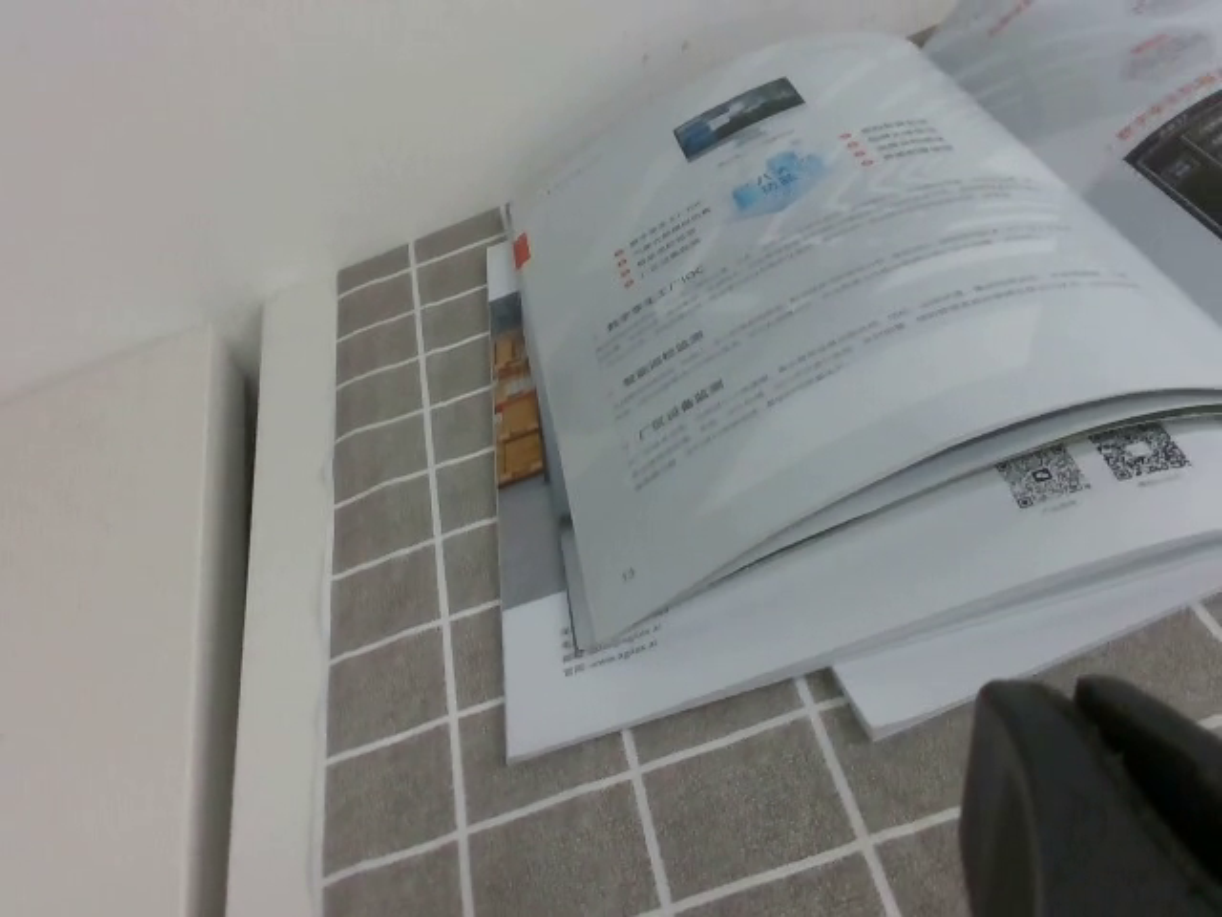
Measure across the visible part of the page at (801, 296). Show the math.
True size ≈ 18.7 cm
Opposite edges: (549, 400), (1065, 189)
Size in the image = √((1065 − 549)² + (400 − 189)²) = 557 px
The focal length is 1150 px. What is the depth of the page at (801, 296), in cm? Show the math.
Distance = focal length × true size ÷ size in the image = 1150 × 18.7 ÷ 557 = 38.6 cm
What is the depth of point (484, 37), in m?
0.50
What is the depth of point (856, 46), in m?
0.49
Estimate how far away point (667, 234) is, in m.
0.43
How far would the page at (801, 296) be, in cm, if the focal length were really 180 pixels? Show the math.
Distance = focal length × true size ÷ size in the image = 180 × 18.7 ÷ 557 = 6.0 cm
